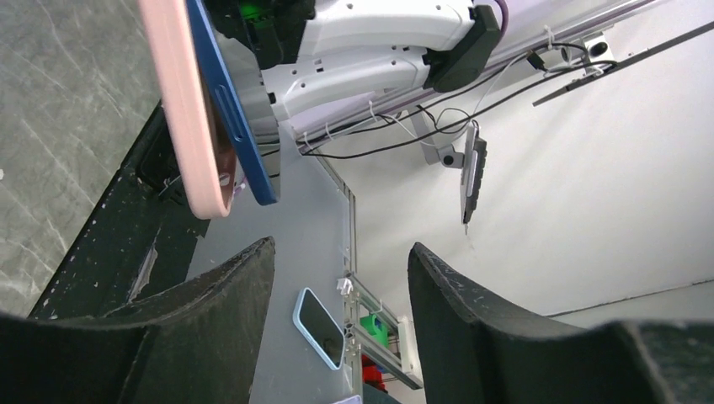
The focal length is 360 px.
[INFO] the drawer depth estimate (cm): Not visible.
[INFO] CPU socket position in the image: Not in this picture.
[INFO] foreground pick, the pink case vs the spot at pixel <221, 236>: pink case
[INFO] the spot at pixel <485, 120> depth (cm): 103.0
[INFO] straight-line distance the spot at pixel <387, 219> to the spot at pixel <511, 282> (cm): 93.7
